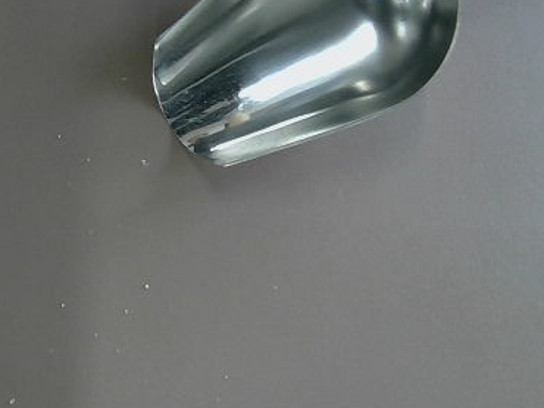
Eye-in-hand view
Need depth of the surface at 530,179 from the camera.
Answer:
Around 14.4 inches
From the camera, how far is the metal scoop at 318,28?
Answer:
Around 12.8 inches
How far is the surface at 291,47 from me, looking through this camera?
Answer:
Around 12.8 inches
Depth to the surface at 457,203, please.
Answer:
Around 14.2 inches
